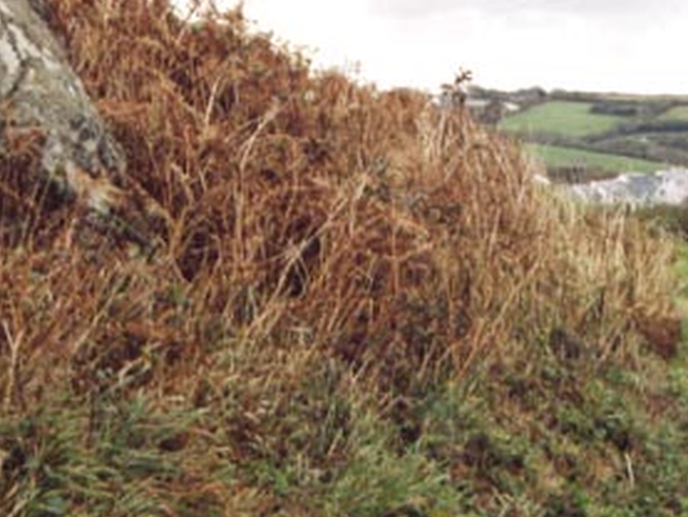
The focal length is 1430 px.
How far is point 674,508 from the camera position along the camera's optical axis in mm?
9394

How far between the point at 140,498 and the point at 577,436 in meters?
4.13

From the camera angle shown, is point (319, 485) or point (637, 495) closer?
point (319, 485)

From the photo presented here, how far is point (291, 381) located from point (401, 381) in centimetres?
117

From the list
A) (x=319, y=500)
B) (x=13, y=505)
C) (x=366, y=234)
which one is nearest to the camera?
(x=13, y=505)

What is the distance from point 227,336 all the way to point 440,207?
2722 millimetres

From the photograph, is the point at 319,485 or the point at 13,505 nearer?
the point at 13,505

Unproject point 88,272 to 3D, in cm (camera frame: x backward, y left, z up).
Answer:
(-674, 117, -6)

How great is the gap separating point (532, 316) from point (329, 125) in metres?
1.86

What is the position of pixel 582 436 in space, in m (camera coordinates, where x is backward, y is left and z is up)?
(-9.11, -1.53, -1.14)

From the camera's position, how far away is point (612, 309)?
10603 millimetres

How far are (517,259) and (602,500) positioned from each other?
1.84 meters

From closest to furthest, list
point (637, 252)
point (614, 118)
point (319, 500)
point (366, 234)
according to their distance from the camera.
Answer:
point (319, 500)
point (366, 234)
point (637, 252)
point (614, 118)

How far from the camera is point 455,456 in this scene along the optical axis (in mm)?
7829

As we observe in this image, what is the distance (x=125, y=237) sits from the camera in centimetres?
744

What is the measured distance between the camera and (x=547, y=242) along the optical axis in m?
10.5

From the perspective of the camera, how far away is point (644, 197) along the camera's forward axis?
68.4 feet

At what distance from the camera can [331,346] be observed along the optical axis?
7.54 m

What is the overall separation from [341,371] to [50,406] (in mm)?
2066

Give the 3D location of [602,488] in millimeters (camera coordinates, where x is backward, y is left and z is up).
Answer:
(-8778, -1594, -1423)

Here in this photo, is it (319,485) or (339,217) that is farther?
(339,217)

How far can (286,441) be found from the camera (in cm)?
675

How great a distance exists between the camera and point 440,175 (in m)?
9.71
